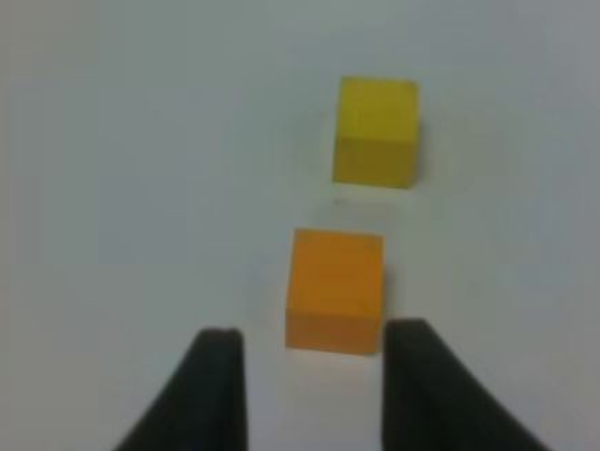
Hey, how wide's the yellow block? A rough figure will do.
approximately 4 centimeters
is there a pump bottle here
no
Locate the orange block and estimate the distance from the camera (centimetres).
x=336, y=291, 36 centimeters
